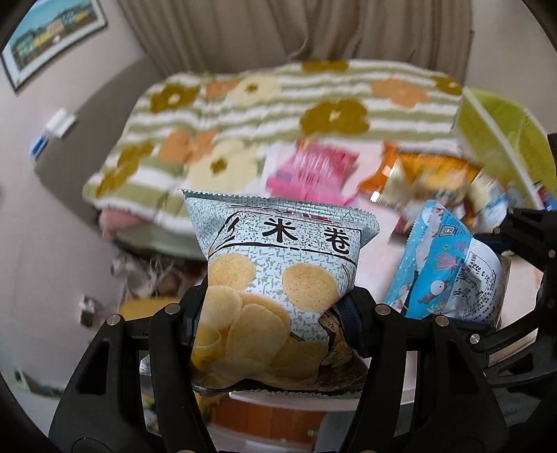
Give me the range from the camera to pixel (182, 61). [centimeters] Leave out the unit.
105.7
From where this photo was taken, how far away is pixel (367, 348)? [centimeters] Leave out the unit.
6.3
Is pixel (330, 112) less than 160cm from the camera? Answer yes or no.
yes
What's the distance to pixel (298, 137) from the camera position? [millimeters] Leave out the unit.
709
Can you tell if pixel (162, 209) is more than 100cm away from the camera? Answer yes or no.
no
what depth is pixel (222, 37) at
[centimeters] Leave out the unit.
95.4
